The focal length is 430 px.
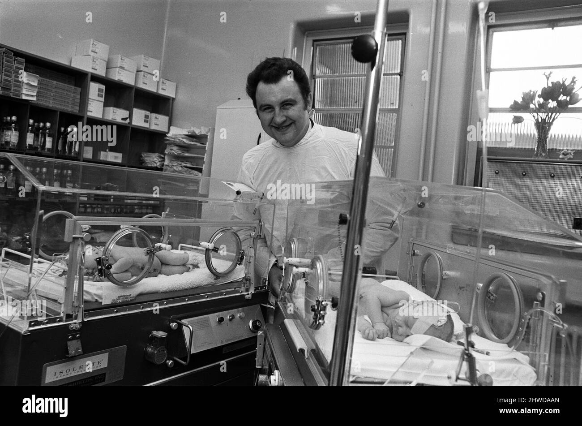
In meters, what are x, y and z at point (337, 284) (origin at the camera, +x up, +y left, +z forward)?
(-0.17, -0.11, 1.04)

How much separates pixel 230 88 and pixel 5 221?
3.17 meters

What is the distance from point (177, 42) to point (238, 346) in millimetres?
4094

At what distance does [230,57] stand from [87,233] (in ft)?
11.5

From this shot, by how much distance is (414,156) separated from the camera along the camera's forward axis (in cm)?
340

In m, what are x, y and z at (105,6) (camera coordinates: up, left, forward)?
(2.06, 1.85, 4.30)

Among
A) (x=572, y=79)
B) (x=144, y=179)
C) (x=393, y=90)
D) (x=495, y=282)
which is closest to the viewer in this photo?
(x=495, y=282)

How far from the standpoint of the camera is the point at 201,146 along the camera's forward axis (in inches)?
169

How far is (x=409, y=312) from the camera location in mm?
1336

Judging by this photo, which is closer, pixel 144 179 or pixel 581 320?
pixel 581 320

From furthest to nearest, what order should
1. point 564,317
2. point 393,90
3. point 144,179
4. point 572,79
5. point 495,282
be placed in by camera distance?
point 393,90 > point 572,79 > point 144,179 > point 495,282 > point 564,317

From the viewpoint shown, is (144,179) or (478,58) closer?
(144,179)

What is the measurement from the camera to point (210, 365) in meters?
1.57

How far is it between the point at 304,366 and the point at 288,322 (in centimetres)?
32

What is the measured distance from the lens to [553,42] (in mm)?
3094

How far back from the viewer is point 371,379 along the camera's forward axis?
0.94 metres

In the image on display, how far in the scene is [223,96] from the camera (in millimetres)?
4375

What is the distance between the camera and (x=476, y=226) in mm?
1430

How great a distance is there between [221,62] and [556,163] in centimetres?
315

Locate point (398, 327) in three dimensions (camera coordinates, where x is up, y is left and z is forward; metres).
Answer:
(-0.35, -0.33, 1.31)

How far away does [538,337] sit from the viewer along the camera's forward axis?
3.43ft

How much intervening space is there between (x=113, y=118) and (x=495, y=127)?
133 inches

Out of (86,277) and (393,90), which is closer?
(86,277)
